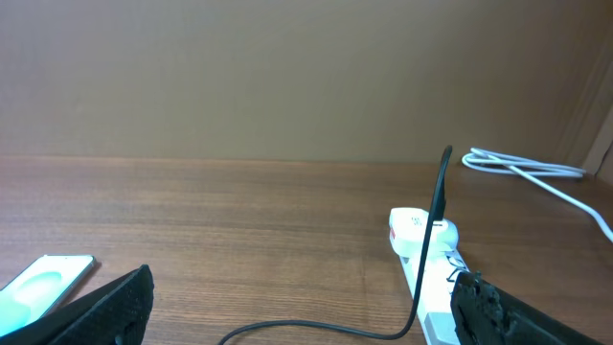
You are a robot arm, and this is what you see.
Q1. Which is closer: the point at 529,225, the point at 465,31?
A1. Checking the point at 529,225 against the point at 465,31, the one with less depth is the point at 529,225.

Q2. Could you tell me how far apart the point at 253,95 and the point at 145,33 really are?
A2. Measured in 3D, the distance from the point at 253,95 to the point at 145,33 is 21.5cm.

Q3. How much is the distance from the point at 225,54 to the point at 315,24?
A3. Measured in 3D, the distance from the point at 225,54 to the point at 315,24 is 16.8cm.

